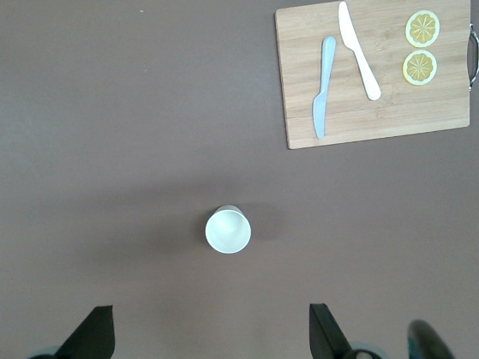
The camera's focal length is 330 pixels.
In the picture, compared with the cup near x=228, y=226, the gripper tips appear lower.
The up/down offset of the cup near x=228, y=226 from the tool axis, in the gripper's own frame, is 5.1 cm down.
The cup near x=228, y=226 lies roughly 40.4 cm from the fingertips.
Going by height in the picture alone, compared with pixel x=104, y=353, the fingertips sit higher.
